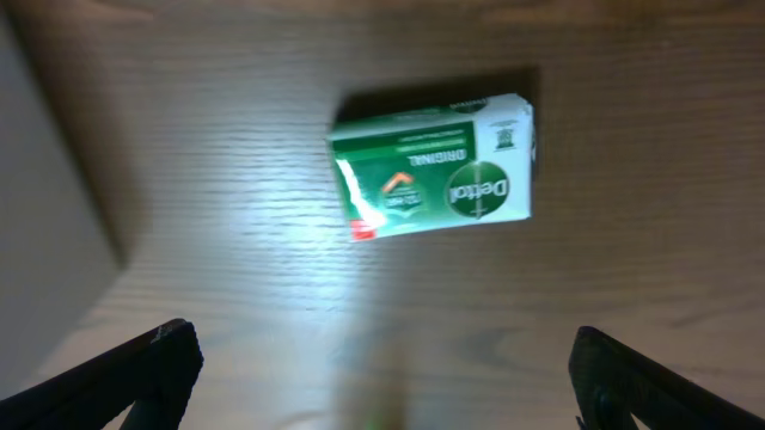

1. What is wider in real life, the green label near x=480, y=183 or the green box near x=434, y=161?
the green box
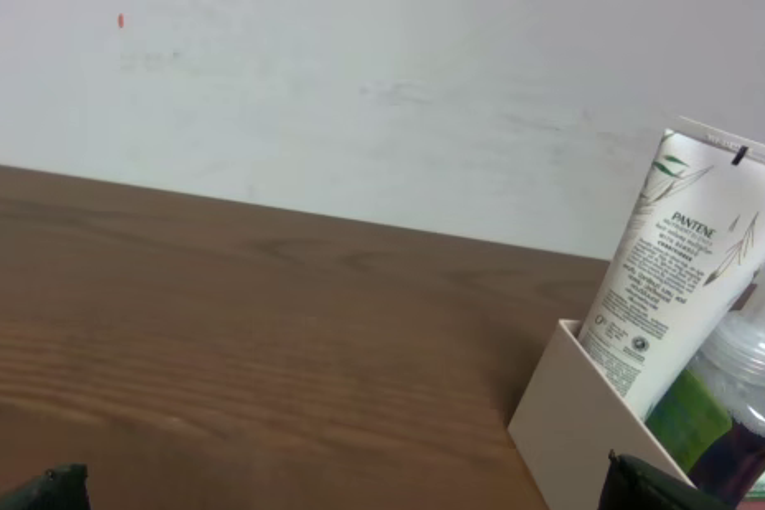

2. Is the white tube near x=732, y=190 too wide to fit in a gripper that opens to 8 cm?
no
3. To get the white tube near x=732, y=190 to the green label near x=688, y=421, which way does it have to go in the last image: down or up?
down
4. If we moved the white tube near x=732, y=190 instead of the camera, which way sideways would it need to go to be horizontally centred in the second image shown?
left
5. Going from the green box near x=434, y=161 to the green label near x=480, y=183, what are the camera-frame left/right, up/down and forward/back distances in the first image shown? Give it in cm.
2.1 cm right / 0.9 cm down / 0.5 cm forward
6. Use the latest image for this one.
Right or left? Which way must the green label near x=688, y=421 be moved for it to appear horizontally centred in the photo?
left
